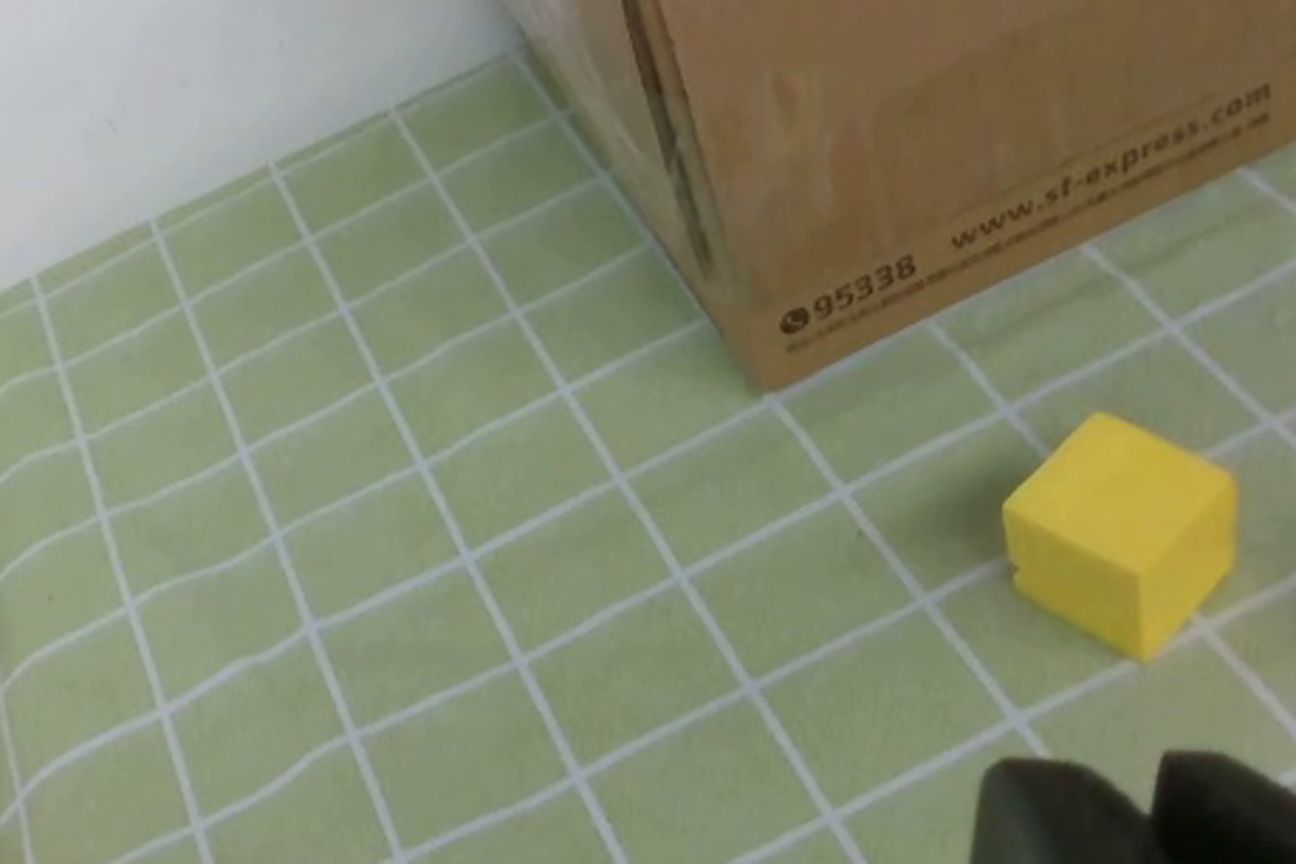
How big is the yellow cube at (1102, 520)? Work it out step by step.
Real span ≈ 4.9 cm
Edge pixels: (1029, 480), (1214, 583)
Span in the image = √((1214 − 1029)² + (583 − 480)²) = 212 px
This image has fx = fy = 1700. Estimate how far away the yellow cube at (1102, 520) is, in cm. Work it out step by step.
Depth = focal length × real span / span in the image = 1700 × 4.9 / 212 = 39.3 cm
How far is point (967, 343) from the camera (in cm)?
48.1
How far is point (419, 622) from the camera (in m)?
0.48
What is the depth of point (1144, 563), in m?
0.38
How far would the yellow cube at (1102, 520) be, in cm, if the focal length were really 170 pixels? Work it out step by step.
Depth = focal length × real span / span in the image = 170 × 4.9 / 212 = 3.9 cm
